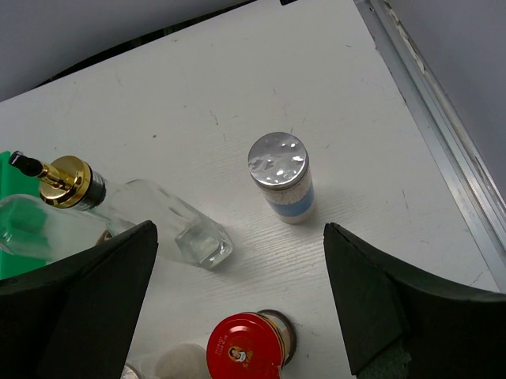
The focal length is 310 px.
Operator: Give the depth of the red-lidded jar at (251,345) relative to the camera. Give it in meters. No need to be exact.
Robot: 0.26 metres
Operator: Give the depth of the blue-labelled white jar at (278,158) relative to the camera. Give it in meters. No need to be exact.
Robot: 0.29 metres
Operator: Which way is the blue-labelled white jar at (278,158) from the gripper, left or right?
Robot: right
